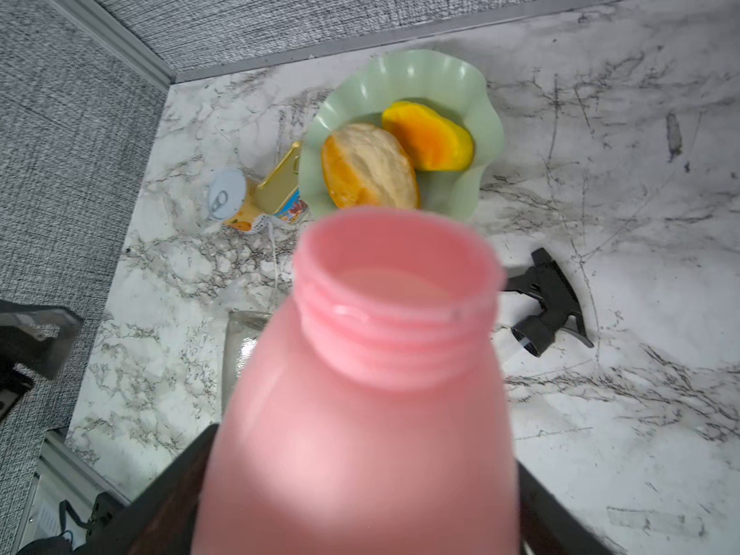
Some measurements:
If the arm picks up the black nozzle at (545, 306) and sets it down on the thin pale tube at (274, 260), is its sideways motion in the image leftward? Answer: yes
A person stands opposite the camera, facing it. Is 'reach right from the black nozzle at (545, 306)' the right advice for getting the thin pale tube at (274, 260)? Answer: yes
